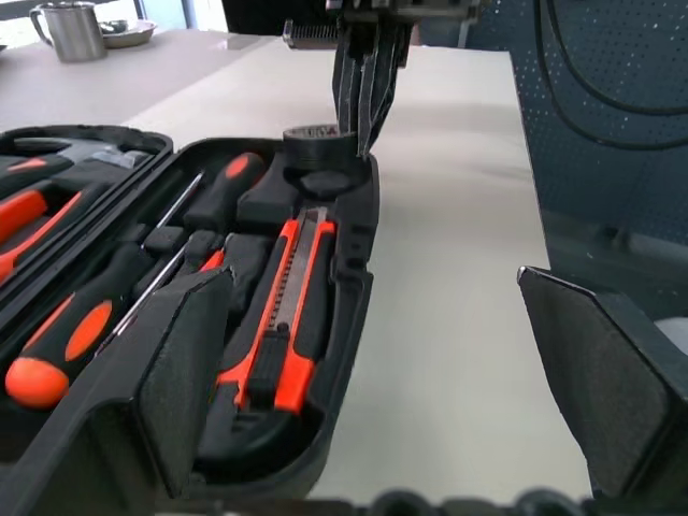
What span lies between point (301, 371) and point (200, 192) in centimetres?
16.6

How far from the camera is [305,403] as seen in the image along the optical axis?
150mm

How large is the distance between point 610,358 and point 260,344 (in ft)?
0.425

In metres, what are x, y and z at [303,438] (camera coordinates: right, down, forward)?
(-0.014, 0.062, 0.147)

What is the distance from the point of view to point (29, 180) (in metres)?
0.272

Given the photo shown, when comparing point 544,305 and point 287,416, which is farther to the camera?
point 287,416

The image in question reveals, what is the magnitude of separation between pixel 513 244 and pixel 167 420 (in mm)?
244

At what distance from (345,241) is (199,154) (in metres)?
0.160

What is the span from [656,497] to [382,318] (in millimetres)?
158

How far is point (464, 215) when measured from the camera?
29.2 centimetres

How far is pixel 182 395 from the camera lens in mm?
71

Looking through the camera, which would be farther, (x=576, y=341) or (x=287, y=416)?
(x=287, y=416)

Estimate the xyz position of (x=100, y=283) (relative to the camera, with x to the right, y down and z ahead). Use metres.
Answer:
(-0.115, 0.011, 0.200)

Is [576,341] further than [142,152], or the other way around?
[142,152]

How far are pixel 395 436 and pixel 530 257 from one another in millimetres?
149

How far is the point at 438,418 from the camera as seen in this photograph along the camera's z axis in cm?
17.1

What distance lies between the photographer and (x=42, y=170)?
282mm

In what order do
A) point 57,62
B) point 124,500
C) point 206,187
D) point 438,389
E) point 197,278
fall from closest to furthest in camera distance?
point 124,500 → point 197,278 → point 438,389 → point 206,187 → point 57,62

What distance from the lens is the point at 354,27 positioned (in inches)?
9.58

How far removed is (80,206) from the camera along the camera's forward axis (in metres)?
0.244

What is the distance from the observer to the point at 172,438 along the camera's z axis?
0.221 feet

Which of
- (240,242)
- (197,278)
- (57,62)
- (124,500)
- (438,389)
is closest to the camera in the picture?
(124,500)

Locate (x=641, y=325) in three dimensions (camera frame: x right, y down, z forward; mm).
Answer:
(48, 11, 69)
